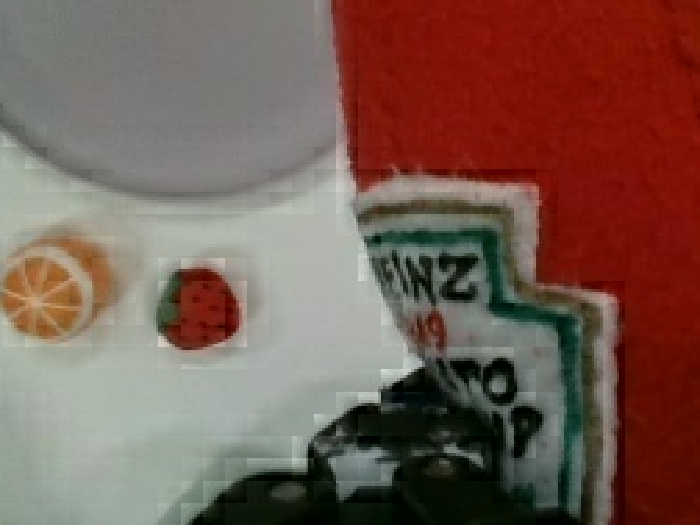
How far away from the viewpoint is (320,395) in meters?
0.45

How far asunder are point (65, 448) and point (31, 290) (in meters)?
0.08

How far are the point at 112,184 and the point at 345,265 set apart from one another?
12.5 cm

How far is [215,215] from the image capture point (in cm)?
44.7

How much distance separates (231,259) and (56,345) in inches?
3.81

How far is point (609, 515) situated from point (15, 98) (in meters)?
0.41

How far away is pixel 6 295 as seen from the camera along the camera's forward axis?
453 mm

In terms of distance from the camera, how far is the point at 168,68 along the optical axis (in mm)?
443

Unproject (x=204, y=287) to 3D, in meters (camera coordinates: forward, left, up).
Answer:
(0.446, 0.073, -0.012)

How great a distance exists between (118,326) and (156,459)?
7.0 cm

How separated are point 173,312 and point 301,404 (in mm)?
79

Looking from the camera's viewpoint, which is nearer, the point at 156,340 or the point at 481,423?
the point at 481,423

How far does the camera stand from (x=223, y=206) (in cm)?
44.6

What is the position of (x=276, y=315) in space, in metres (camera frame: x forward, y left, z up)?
(0.446, 0.037, -0.027)

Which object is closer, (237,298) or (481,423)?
(481,423)

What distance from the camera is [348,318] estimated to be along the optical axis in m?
0.44

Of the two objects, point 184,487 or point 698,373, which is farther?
point 184,487

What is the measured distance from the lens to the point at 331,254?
442mm

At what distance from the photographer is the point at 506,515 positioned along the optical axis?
0.10m

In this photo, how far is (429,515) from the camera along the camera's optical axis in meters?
0.10

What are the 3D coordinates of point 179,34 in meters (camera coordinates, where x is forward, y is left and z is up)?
(0.441, 0.085, 0.114)
